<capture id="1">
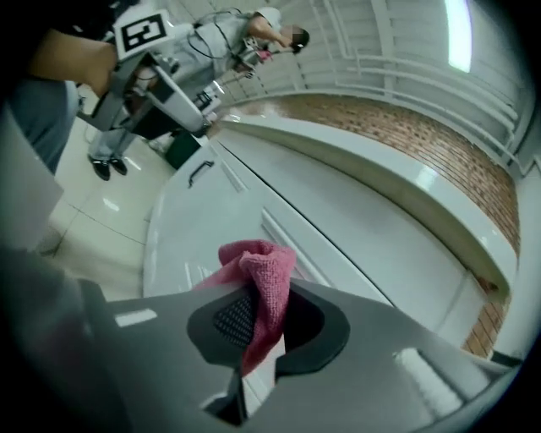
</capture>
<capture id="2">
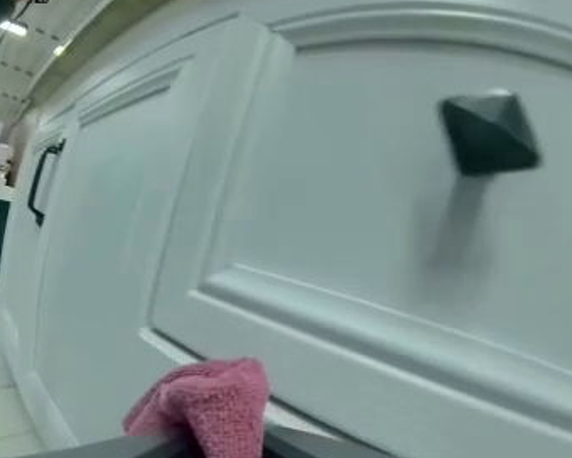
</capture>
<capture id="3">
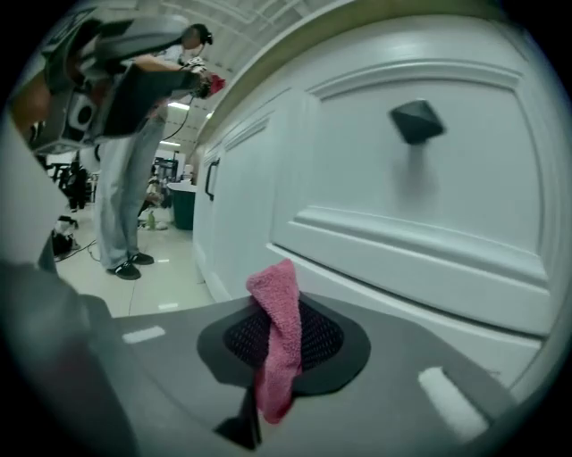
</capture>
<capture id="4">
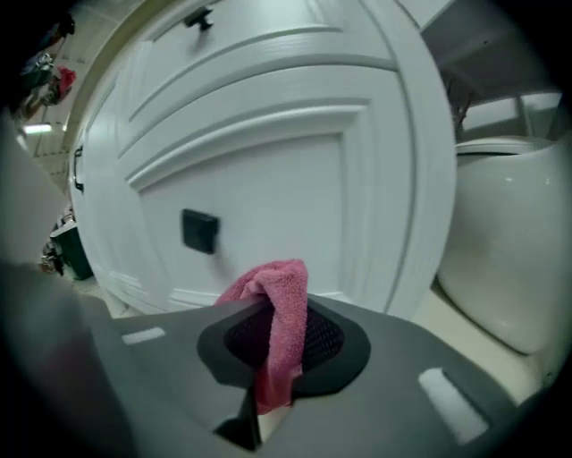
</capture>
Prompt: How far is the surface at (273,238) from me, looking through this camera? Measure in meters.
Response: 0.099 m

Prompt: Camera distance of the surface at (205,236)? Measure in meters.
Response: 0.085 m

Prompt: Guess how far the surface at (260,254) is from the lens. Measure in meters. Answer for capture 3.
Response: 0.180 m

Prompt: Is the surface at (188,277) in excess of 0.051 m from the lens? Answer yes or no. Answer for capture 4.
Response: yes

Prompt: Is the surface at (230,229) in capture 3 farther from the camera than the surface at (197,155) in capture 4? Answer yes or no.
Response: yes

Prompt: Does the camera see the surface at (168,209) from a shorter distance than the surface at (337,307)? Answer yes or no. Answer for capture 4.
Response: no

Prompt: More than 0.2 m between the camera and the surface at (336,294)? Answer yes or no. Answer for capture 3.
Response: no

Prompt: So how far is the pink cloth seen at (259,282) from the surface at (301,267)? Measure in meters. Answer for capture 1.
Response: 0.082 m

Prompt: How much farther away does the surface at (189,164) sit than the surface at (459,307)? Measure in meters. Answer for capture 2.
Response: 0.060 m

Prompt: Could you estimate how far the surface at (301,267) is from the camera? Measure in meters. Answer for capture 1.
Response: 0.139 m

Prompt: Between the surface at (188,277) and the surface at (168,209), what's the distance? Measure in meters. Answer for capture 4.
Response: 0.072 m

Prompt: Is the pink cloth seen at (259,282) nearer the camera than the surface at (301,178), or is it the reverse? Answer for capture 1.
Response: the pink cloth seen at (259,282)

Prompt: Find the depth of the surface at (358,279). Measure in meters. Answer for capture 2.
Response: 0.097 m

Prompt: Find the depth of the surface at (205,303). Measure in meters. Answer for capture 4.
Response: 0.115 m

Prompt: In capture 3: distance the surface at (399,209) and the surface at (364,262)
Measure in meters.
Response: 0.045 m

